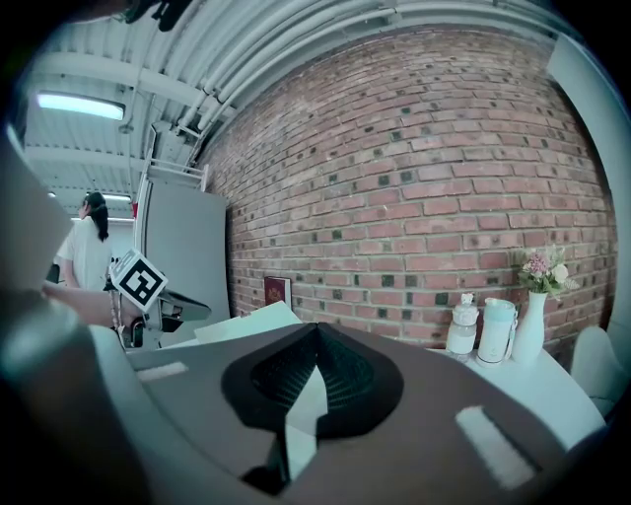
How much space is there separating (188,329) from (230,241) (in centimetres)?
66.0

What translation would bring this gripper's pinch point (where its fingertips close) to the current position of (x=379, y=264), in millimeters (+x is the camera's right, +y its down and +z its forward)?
(214, -2, 382)

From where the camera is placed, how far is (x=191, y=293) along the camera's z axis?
0.720 meters

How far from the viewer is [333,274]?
22.74 inches

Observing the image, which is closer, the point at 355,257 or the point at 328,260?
the point at 355,257

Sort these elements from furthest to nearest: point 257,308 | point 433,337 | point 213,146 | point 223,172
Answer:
point 213,146 → point 223,172 → point 257,308 → point 433,337

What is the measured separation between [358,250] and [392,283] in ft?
0.546

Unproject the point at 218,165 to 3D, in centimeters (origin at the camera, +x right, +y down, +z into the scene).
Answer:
(-100.2, -84.9, 121.2)

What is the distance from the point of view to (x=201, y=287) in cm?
77.5

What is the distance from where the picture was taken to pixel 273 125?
78.0cm

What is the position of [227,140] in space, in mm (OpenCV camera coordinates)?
(-912, -1094, 1155)

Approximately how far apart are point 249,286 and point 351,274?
2.158ft

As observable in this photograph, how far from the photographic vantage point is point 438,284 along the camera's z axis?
1.273ft

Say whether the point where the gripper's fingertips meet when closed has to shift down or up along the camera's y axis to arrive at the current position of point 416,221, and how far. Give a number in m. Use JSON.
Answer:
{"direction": "up", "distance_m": 0.144}

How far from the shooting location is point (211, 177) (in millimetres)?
1293

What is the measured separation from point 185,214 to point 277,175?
0.595 meters

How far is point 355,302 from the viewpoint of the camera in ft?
1.745

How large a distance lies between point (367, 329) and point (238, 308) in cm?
89.9

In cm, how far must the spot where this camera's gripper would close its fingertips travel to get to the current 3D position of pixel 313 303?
55.2

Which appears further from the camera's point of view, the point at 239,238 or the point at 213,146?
the point at 213,146

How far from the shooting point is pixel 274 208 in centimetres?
75.0

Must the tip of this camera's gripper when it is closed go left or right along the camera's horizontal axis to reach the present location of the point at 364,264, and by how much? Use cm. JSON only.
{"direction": "right", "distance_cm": 16.9}

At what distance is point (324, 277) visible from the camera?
0.598 meters

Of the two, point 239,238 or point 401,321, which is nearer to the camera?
point 401,321

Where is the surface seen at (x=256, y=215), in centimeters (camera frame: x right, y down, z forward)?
(-36.3, -20.3, 82.9)

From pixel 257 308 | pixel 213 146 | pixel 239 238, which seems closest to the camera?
pixel 257 308

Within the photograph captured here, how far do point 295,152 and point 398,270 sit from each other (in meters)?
0.721
